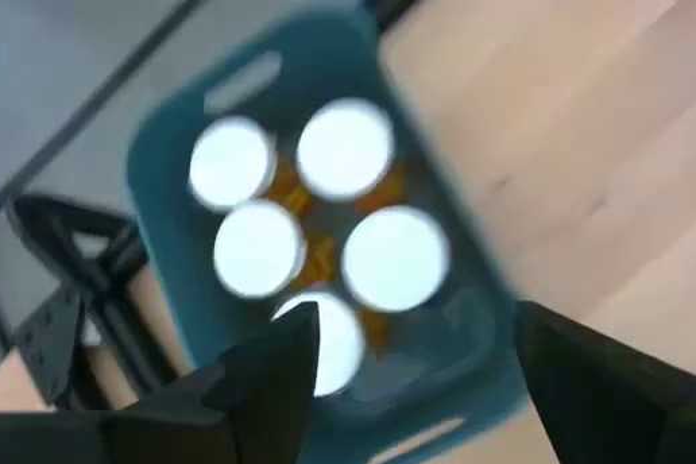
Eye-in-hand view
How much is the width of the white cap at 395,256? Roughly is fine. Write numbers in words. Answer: Two inches.
